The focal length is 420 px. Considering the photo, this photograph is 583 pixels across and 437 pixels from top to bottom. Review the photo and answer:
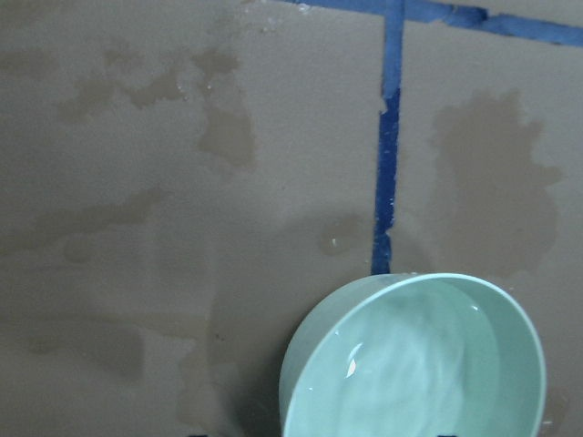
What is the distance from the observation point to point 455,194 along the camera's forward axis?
0.211 m

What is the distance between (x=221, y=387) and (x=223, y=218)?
0.244 ft

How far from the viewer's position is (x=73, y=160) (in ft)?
0.514

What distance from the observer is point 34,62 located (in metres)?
0.149

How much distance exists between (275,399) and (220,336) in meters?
0.041

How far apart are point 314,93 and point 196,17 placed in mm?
56

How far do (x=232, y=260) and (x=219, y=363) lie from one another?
46mm

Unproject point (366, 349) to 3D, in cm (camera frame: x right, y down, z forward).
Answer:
(3.4, 5.9, 19.6)

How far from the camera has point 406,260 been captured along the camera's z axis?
8.14 inches

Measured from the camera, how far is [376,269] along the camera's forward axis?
7.97 inches

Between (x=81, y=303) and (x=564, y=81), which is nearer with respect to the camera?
(x=81, y=303)

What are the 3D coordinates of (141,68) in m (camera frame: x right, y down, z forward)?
(-0.057, -0.058, 0.160)

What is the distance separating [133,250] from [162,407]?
68 mm

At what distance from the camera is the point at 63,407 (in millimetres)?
166

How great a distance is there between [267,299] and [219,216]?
0.043m

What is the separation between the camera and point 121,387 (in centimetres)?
17.2

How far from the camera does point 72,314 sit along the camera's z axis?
163mm

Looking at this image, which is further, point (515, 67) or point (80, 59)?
point (515, 67)

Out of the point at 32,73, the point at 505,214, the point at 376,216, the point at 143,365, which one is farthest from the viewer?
the point at 505,214

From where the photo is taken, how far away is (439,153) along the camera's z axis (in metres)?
0.205

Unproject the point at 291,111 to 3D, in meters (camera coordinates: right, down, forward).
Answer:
(0.000, -0.046, 0.180)

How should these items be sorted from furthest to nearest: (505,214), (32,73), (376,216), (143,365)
(505,214) > (376,216) > (143,365) > (32,73)

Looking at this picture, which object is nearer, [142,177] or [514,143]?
[142,177]
